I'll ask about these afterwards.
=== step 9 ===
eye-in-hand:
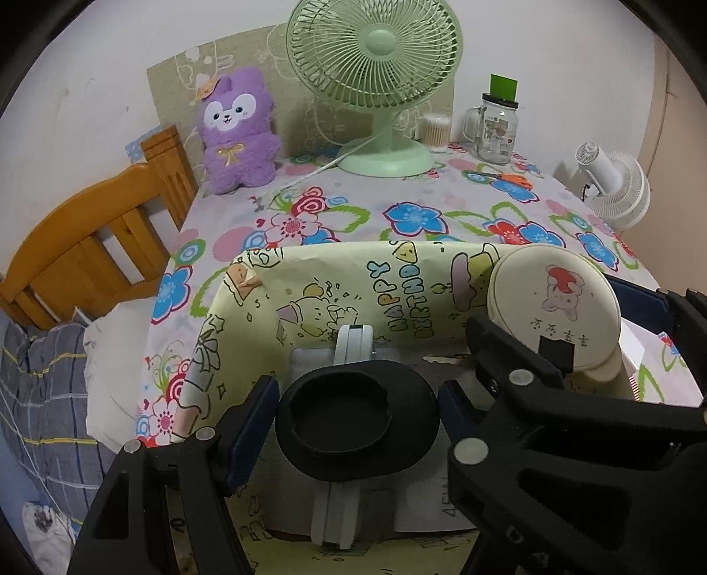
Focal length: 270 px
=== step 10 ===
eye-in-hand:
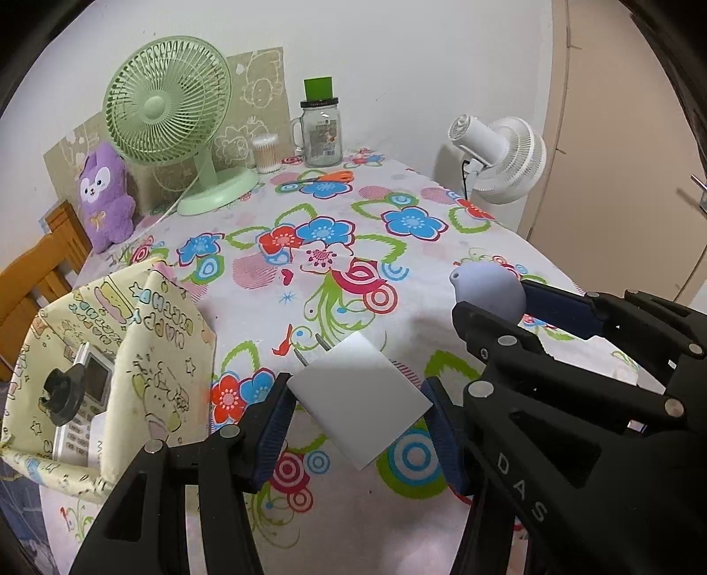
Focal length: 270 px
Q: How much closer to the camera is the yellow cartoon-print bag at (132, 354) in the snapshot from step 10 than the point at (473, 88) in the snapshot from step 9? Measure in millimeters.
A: 309 mm
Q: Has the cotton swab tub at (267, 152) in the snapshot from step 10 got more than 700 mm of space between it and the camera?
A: no
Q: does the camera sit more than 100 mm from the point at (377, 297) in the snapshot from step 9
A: yes
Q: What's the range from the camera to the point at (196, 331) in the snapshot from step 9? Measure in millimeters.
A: 223 mm
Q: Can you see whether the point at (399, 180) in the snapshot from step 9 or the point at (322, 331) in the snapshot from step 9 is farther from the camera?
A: the point at (399, 180) in the snapshot from step 9
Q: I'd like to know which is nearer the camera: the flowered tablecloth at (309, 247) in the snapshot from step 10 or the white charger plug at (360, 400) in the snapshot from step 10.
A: the white charger plug
